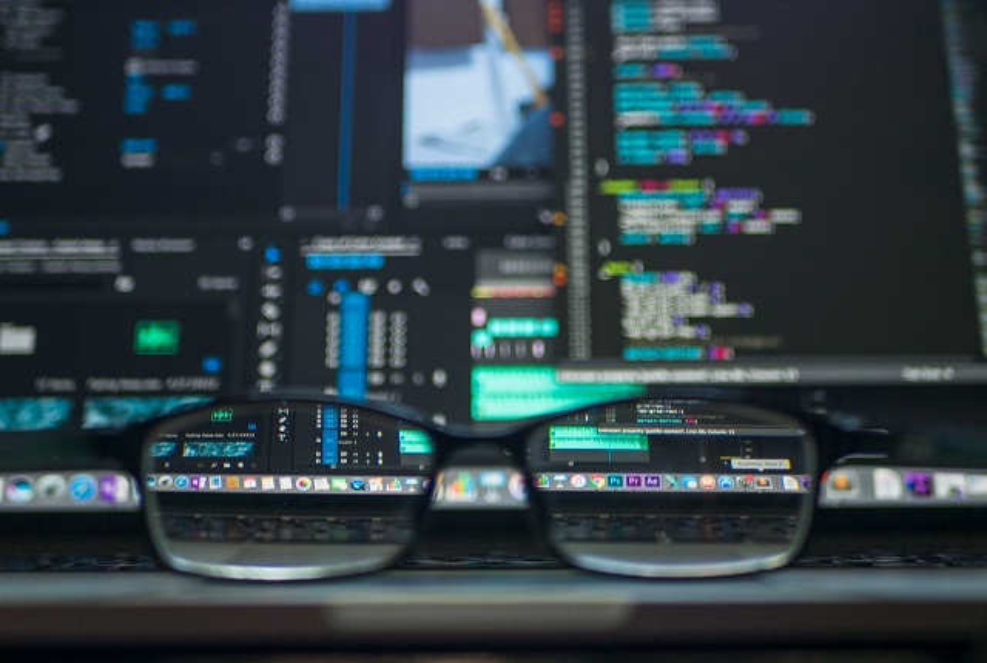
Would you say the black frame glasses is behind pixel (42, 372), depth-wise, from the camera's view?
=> no
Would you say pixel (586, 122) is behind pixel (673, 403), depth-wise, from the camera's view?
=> yes
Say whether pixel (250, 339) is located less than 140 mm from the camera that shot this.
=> no
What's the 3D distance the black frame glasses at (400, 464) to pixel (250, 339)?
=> 59 mm
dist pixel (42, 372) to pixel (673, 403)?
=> 146 mm
